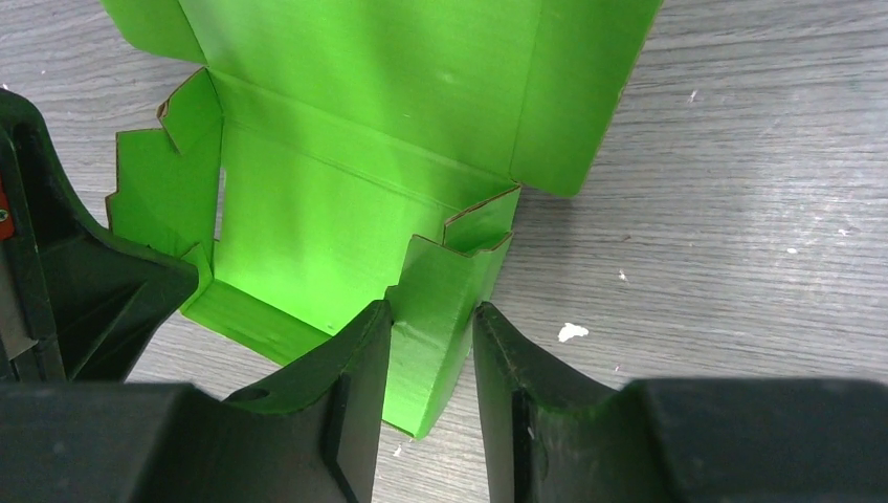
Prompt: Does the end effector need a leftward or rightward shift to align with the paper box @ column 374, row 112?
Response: Pretty sure it's left.

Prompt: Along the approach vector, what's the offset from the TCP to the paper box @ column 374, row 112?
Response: Roughly 43 mm ahead of the tips.

